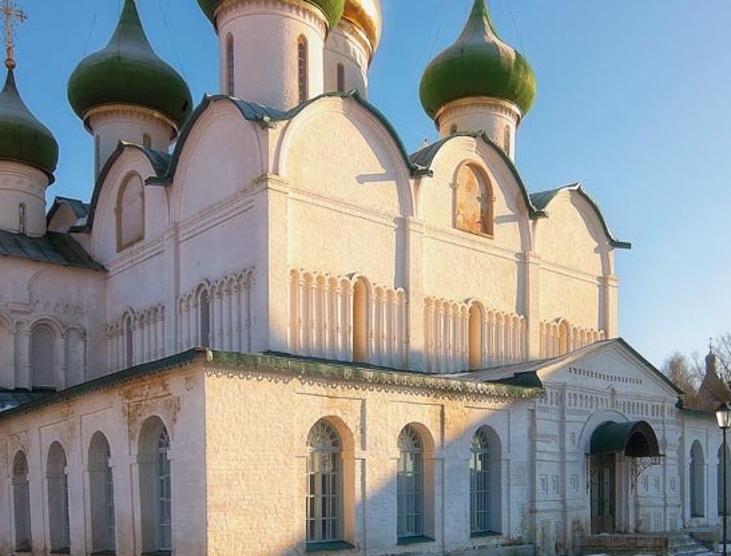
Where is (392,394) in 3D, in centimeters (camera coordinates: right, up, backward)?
(51, -206, -1590)

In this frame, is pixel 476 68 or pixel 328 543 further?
pixel 476 68

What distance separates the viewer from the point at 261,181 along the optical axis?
17.4 meters

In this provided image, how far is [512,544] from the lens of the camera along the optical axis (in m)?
17.5

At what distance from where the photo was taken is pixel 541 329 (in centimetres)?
2272

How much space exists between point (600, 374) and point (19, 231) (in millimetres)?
16534

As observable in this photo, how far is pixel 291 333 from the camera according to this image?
17347 millimetres

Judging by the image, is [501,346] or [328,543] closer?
[328,543]

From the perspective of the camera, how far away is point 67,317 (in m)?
24.3

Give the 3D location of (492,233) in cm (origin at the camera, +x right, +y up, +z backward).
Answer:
(315, 111, -2178)

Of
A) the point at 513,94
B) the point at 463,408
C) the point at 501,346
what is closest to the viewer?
the point at 463,408

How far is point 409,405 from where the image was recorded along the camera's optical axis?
1620cm

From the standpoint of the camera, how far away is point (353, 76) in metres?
25.4

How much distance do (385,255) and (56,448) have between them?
732 centimetres

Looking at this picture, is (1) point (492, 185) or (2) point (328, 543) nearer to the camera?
(2) point (328, 543)

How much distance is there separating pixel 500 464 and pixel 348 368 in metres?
4.50

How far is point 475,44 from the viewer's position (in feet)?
83.6

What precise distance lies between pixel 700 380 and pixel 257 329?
1833 inches

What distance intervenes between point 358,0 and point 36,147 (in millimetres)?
10025

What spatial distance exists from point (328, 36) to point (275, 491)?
561 inches

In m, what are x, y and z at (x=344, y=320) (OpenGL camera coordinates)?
(-0.39, -0.84, -18.30)

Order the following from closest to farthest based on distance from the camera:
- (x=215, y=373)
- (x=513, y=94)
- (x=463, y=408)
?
(x=215, y=373) < (x=463, y=408) < (x=513, y=94)

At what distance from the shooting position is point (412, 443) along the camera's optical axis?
16.8 metres
